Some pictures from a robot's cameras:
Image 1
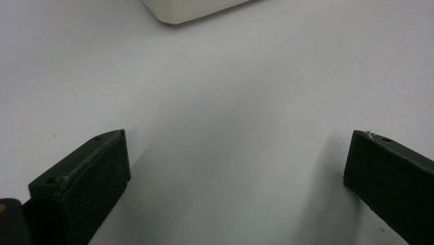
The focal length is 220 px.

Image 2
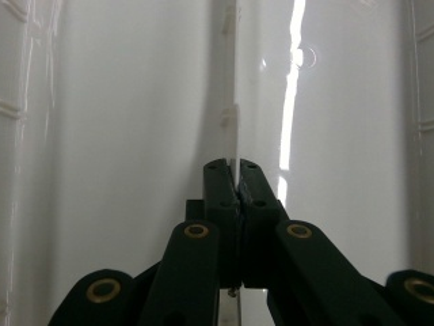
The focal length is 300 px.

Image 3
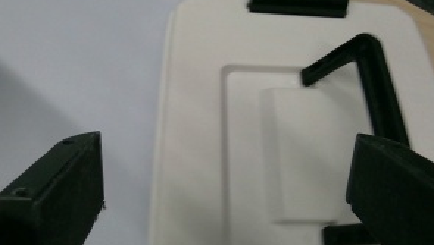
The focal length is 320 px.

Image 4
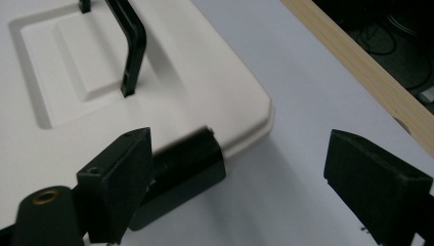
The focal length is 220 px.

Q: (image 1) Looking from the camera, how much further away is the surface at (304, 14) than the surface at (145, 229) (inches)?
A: 2.2 inches
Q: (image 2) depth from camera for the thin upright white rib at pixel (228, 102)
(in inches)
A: 6.7 inches
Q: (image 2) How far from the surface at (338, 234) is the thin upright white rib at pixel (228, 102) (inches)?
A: 4.0 inches
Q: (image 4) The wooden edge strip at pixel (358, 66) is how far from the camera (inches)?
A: 16.3 inches
